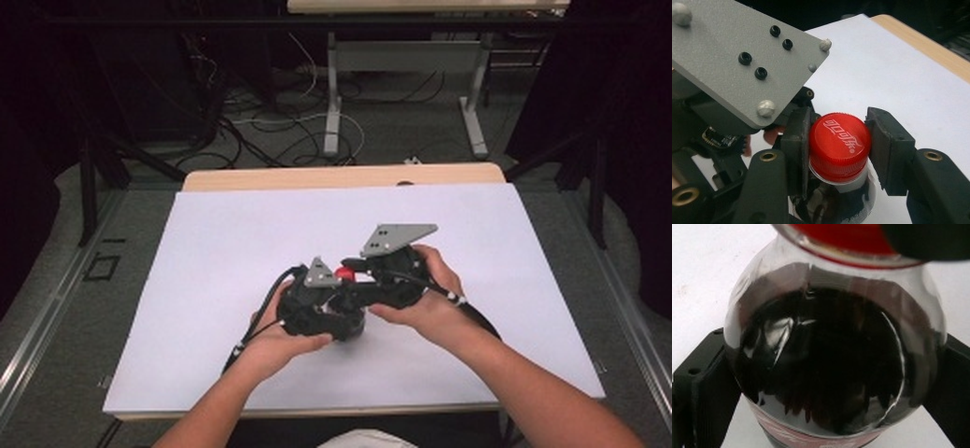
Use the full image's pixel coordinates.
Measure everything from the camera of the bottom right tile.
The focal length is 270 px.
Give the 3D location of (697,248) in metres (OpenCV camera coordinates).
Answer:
(-0.120, -0.085, 0.259)

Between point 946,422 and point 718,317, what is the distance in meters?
0.192

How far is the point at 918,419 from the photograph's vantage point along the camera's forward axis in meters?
0.201

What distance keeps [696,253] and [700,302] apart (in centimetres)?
5.8

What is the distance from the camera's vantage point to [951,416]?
0.086 m

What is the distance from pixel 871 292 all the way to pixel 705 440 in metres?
0.059

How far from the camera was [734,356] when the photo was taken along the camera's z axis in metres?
0.077

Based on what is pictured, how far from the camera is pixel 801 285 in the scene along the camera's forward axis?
6.6cm

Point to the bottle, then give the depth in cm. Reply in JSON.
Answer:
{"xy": [836, 365], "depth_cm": 6.5}

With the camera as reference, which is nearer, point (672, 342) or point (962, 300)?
point (672, 342)

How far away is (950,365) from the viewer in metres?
0.087

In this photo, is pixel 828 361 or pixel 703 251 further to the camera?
pixel 703 251

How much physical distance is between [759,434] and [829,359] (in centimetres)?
14.3

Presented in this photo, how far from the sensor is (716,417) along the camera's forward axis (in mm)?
78

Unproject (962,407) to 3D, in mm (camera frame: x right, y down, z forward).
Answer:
(42, 21, 82)

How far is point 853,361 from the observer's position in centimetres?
6.5

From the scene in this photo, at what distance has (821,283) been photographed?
0.064 m
